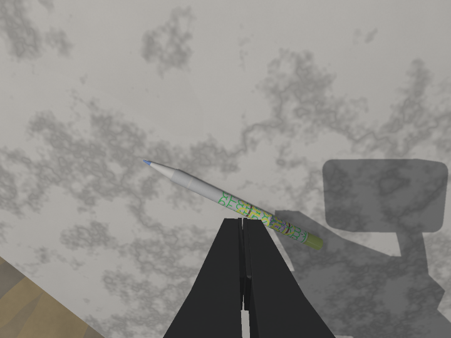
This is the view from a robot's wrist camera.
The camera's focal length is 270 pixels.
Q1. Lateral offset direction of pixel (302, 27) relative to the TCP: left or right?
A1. I'd say right.

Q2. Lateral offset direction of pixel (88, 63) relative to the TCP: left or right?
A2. I'd say left.

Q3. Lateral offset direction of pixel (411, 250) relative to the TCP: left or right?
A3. I'd say right.

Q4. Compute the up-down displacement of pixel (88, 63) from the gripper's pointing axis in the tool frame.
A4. You need 73 mm up.

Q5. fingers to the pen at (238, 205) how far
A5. I estimate 61 mm.

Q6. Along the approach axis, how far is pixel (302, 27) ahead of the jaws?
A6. Approx. 64 mm.

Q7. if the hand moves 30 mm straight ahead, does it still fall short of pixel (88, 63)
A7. Yes.

